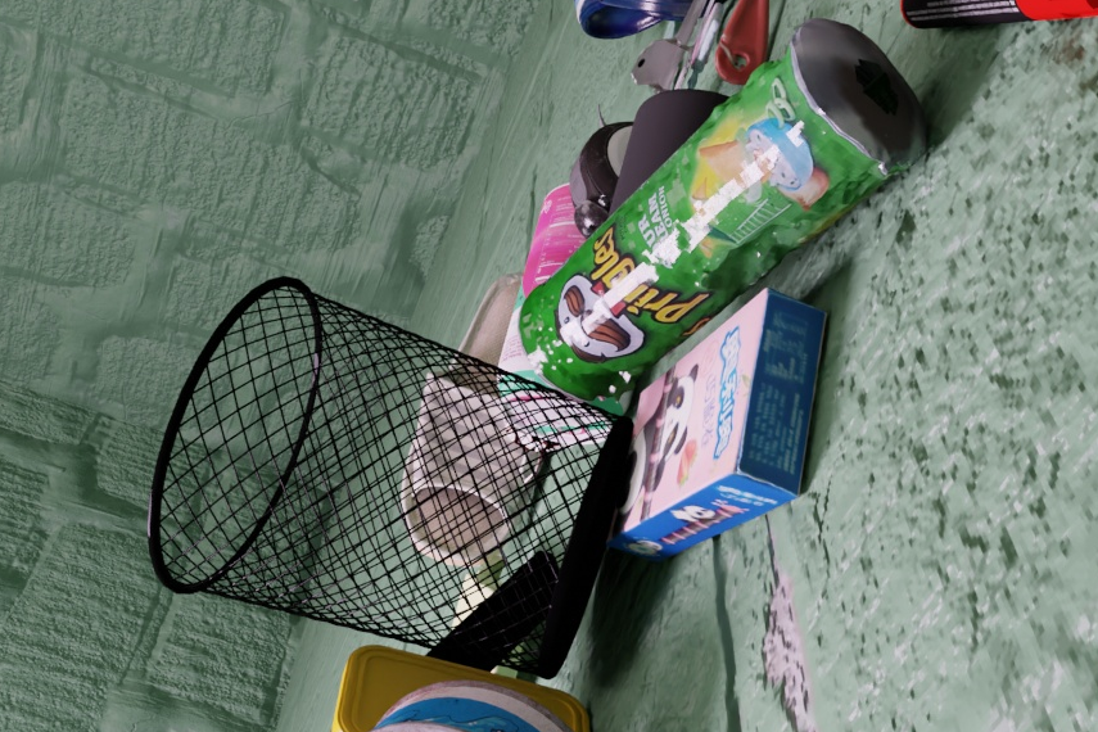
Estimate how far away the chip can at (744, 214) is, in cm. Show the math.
Edge pixels: (551, 384), (889, 57)
Real size across the line of sight ~ 21.3 cm
Size in the image = sqrt((889 - 551)**2 + (384 - 57)**2) = 470 px
Focal length ~ 1180 px
Depth = focal length * real size / size in the image = 1180 * 21.3 / 470 = 53.5 cm
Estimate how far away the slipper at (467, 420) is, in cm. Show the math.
Edge pixels: (517, 275), (448, 563)
Real size across the line of sight ~ 24.3 cm
Size in the image = sqrt((517 - 448)**2 + (563 - 275)**2) = 296 px
Depth = focal length * real size / size in the image = 1180 * 24.3 / 296 = 96.9 cm
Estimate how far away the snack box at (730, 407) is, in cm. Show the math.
Edge pixels: (761, 291), (713, 536)
Real size across the line of sight ~ 11.7 cm
Size in the image = sqrt((761 - 713)**2 + (536 - 291)**2) = 250 px
Depth = focal length * real size / size in the image = 1180 * 11.7 / 250 = 55.2 cm
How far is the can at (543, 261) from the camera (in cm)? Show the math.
Edge pixels: (559, 185), (599, 445)
Real size across the line of sight ~ 17.5 cm
Size in the image = sqrt((599 - 559)**2 + (445 - 185)**2) = 263 px
Depth = focal length * real size / size in the image = 1180 * 17.5 / 263 = 78.5 cm
